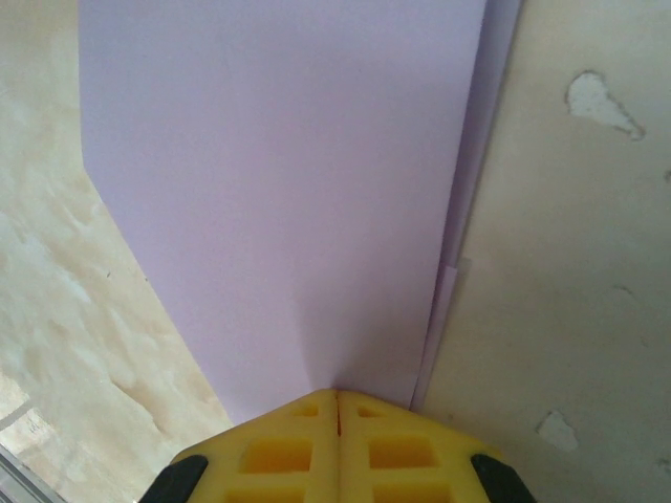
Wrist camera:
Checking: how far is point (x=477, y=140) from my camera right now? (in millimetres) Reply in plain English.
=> Maybe 65 mm.
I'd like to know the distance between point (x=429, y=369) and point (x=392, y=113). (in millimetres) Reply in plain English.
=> Straight line: 48 mm.
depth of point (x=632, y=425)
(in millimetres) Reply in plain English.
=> Its depth is about 66 mm.
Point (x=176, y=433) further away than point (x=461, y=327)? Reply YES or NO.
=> YES
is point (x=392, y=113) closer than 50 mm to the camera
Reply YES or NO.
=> NO
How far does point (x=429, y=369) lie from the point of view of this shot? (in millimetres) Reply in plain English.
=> About 80 mm from the camera.
